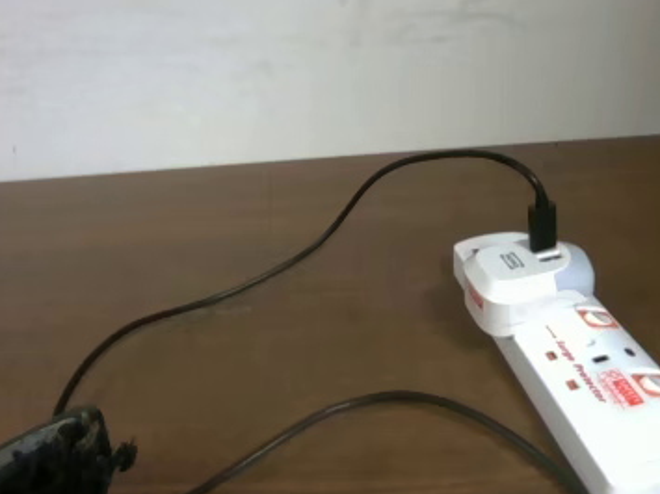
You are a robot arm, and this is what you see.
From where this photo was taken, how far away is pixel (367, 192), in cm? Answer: 55.3
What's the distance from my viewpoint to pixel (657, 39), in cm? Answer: 54.4
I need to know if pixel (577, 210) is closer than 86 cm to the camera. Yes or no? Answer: Yes.
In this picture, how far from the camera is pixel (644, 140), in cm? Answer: 58.7
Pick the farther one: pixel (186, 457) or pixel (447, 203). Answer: pixel (447, 203)
